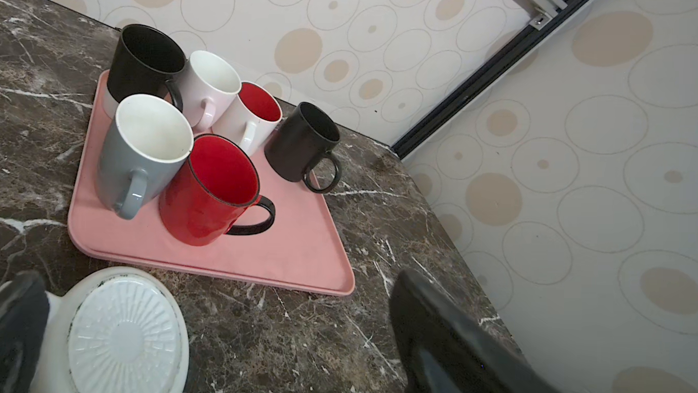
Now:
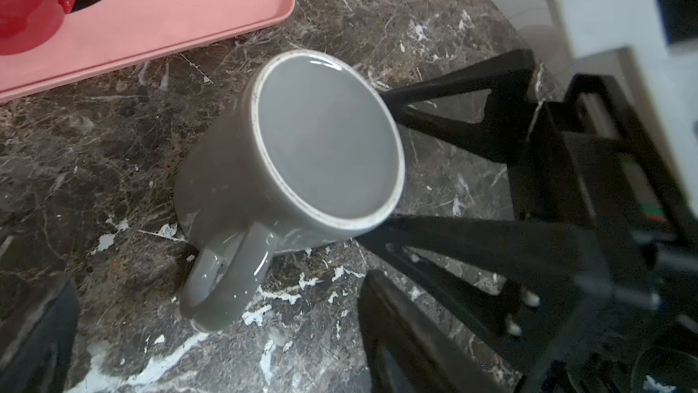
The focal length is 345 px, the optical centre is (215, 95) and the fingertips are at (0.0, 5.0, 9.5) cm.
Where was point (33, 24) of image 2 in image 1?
[210, 235]
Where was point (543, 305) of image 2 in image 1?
out of view
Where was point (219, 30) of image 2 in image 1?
[300, 282]
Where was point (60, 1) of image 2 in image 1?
[226, 229]
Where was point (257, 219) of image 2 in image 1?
out of view
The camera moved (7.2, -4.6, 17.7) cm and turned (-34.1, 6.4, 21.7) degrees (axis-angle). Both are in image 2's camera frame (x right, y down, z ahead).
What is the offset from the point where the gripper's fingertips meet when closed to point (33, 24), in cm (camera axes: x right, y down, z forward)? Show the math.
Same point in image 1: (210, 235)
Lens distortion: small
Without the rotation = (210, 235) rotated by (34.1, -6.4, -21.7) degrees = (184, 26)
Parallax in x = 184 - 33 = 151 px
Pixels from centre = 184 - 215 = -31 px
Depth = (focal length × move right - pixels from centre × move ahead) / parallax = (345 × 7.2 - (-31) × 17.7) / 151 = (2484 - (-548.7)) / 151 = 3032.7 / 151 = 20.1 cm
Right of the camera ≈ -10.6 cm
Down from the camera ≈ -3.9 cm
Offset = (right, down, depth) - fingertips = (-10.6, -3.9, 20.1) - (0.0, 5.0, 9.5) = (-10.6, -8.9, 10.6) cm
Between the fingers? no
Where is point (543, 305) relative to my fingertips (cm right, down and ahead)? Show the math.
Same point in image 1: out of view, so can't triangulate
Depth by eye ≈ 11.7 cm
Right of the camera ≈ 11.2 cm
Down from the camera ≈ 6.7 cm
Offset = (right, down, depth) - fingertips = (11.2, 6.7, 11.7) - (0.0, 5.0, 9.5) = (11.2, 1.7, 2.2) cm
Between the fingers? no
